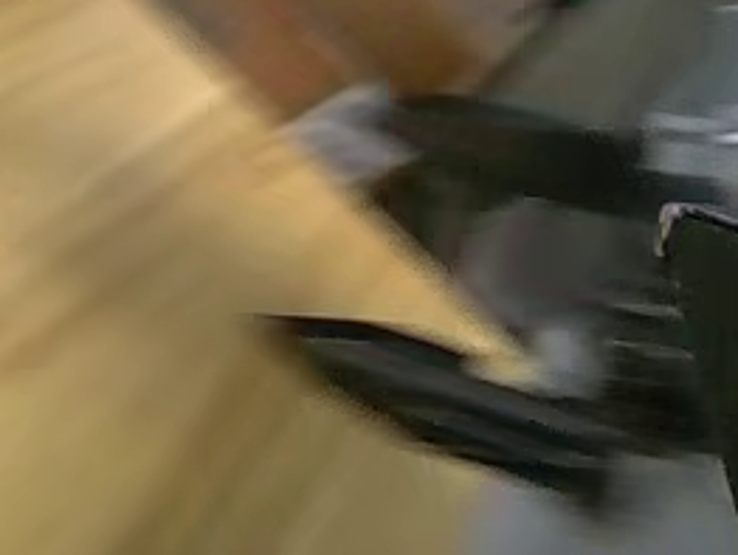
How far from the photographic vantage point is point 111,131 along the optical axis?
461 millimetres

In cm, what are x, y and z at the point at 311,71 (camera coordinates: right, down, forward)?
(-4.7, -16.8, 89.9)

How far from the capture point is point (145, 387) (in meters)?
0.383

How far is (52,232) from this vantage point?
400 millimetres

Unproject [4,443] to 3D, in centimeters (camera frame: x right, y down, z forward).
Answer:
(-11.0, 5.1, 33.2)

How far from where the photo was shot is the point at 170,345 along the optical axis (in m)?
0.404

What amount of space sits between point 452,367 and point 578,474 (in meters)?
0.038

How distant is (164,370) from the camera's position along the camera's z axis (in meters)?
0.394

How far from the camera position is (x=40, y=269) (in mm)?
384

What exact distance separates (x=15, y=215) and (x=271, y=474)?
0.427ft

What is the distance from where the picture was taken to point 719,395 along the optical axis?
0.344 feet

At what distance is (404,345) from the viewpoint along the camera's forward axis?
0.891 feet

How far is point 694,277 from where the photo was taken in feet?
0.360

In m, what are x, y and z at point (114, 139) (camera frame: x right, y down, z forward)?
(-0.108, -0.058, 0.459)
